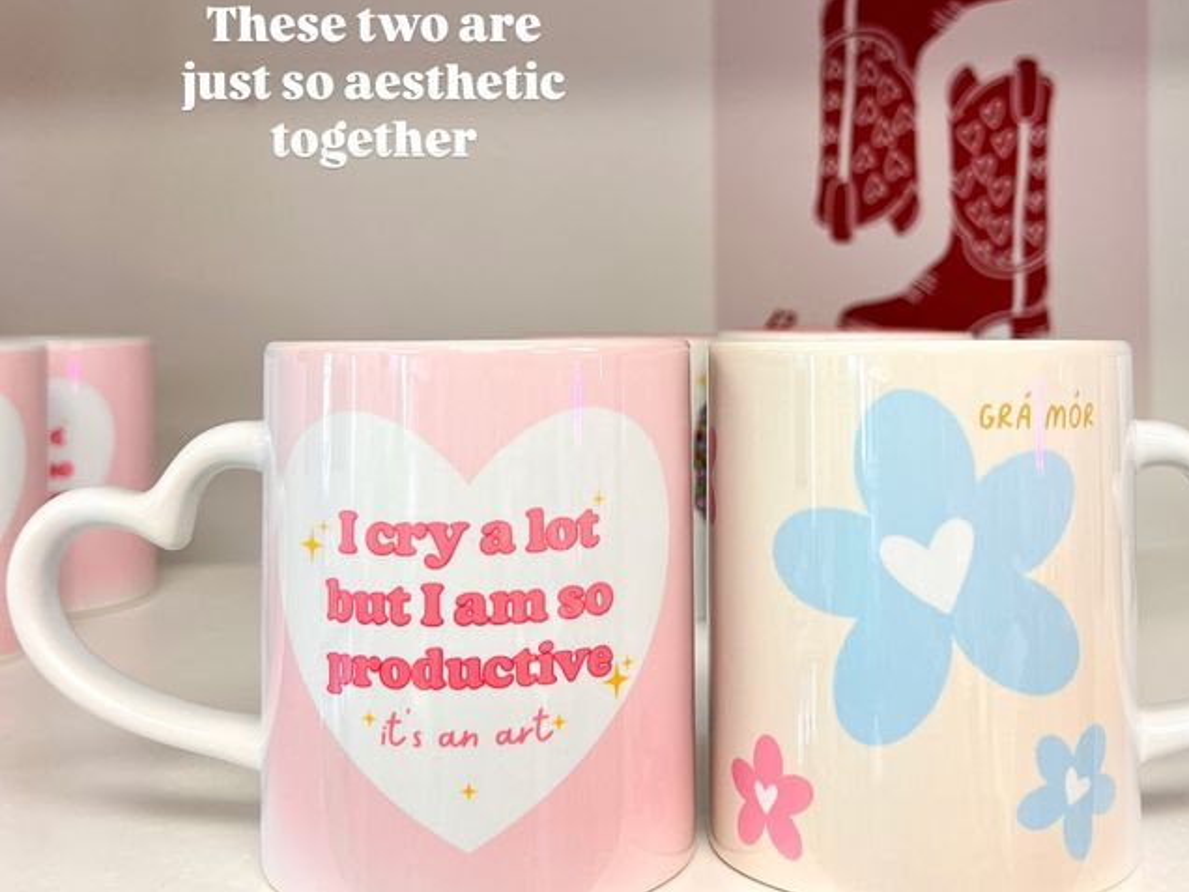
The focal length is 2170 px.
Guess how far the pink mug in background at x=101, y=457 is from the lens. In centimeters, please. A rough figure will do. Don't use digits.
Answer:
seventy-seven centimetres
